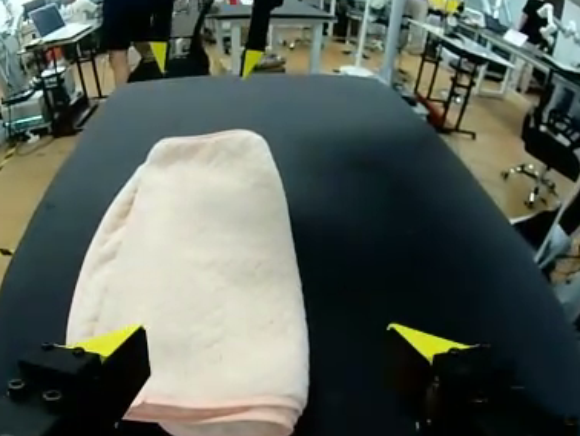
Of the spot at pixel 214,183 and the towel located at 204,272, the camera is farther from the spot at pixel 214,183.
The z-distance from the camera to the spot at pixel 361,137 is 54 centimeters.
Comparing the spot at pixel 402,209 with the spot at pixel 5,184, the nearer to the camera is the spot at pixel 402,209.
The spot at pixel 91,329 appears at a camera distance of 24 centimeters.
